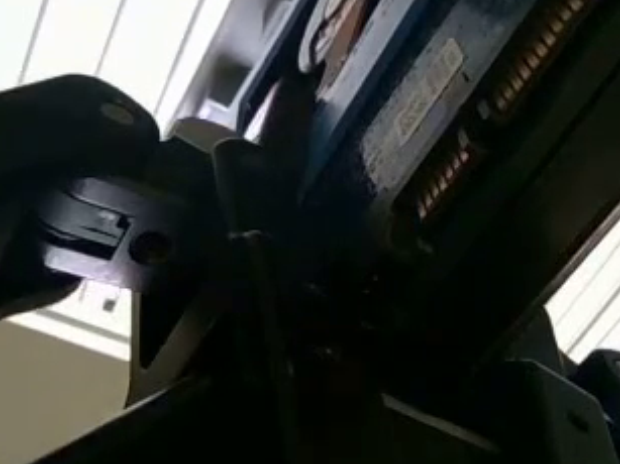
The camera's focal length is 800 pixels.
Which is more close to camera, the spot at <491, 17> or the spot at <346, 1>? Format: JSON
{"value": "spot at <491, 17>"}

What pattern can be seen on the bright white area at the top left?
It has thin, dark, roughly parallel slanting lines across it.

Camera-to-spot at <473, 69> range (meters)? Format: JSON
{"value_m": 0.098}

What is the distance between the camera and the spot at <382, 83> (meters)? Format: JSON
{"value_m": 0.120}

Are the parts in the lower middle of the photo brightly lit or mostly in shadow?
mostly in shadow

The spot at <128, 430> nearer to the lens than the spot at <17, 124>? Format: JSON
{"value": true}

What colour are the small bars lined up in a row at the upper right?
copper or gold

